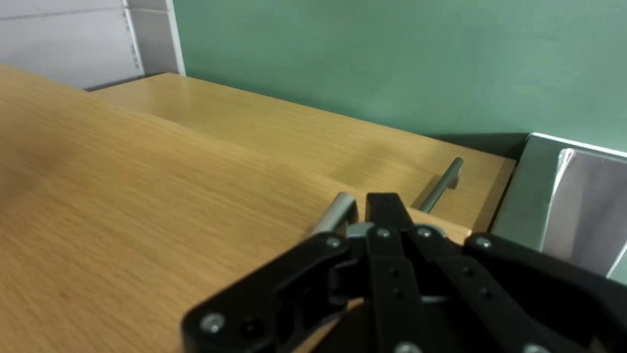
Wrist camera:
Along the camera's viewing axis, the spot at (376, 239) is 12.3 centimeters out.
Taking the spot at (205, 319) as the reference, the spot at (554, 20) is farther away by 31.8 centimeters.
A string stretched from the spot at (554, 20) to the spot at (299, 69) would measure 35.5 centimeters.
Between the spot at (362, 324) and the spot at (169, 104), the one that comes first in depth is the spot at (362, 324).
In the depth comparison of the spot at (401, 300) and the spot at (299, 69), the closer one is the spot at (401, 300).
